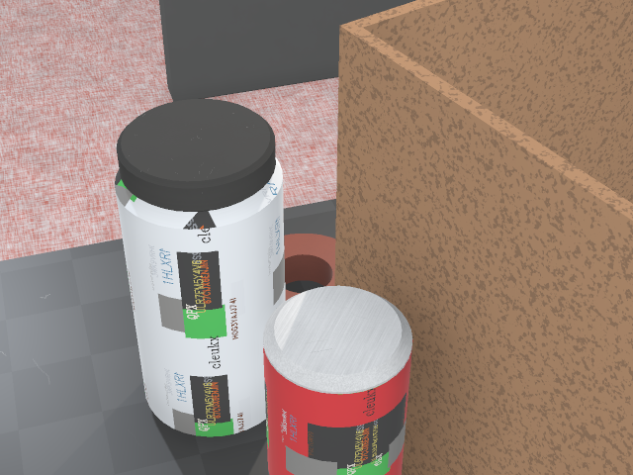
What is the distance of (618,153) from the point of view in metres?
0.50

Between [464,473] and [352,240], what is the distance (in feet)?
0.33

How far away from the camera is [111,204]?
2.08 metres

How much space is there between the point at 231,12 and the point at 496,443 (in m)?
2.00

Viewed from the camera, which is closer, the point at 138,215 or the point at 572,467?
the point at 572,467

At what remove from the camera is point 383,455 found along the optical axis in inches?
14.81

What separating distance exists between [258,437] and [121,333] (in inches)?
4.11

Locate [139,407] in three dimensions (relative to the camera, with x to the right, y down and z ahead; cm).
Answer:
(-8.7, 8.4, 51.3)

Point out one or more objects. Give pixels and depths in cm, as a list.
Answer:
- jar (202, 258): 42.1 cm

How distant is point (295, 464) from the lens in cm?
37.7

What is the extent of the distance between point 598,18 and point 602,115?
5.5cm

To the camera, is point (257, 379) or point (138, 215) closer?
point (138, 215)

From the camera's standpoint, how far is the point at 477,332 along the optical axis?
35.5cm

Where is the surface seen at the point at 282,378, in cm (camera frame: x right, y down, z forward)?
(-1.2, 4.8, 35.4)

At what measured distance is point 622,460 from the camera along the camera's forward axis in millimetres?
313

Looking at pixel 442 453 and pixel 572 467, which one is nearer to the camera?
pixel 572 467

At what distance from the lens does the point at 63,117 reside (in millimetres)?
2328

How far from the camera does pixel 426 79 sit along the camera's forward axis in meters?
0.33
